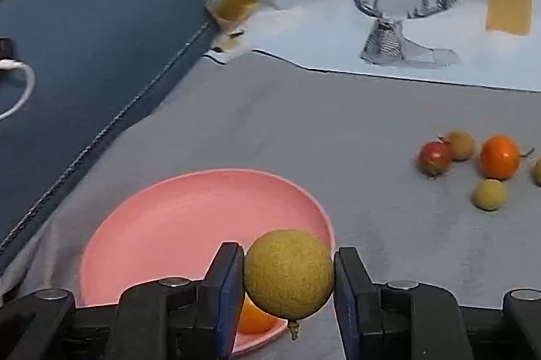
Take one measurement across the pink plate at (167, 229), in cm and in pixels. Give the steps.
Actual span ≈ 19.7 cm
Opposite edges: (82, 254), (313, 198)
Span in the image = √((313 - 82)² + (254 - 198)²) = 238 px
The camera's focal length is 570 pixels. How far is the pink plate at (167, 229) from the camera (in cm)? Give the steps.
Distance from the camera = focal length × actual span / span in the image = 570 × 19.7 / 238 = 47.2 cm
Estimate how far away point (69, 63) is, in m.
0.53
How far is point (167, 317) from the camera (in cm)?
9.0
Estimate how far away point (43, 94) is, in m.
0.49
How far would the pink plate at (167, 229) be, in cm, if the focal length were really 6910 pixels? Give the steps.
Distance from the camera = focal length × actual span / span in the image = 6910 × 19.7 / 238 = 572.0 cm
